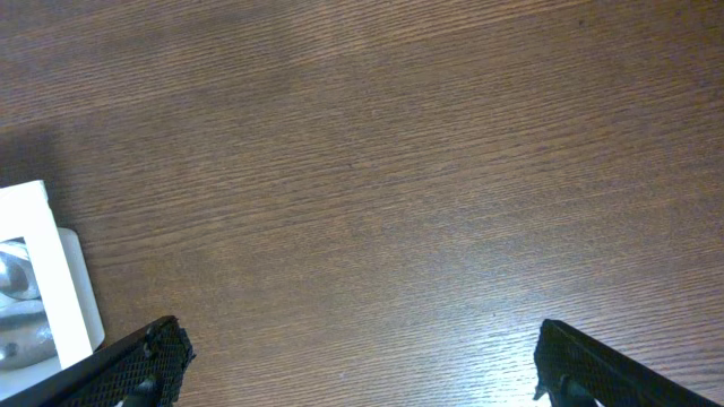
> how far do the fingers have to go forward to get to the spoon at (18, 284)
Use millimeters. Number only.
125
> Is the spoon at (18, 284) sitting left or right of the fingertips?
left
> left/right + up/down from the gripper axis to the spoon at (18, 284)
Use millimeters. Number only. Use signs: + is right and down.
[-228, 80]
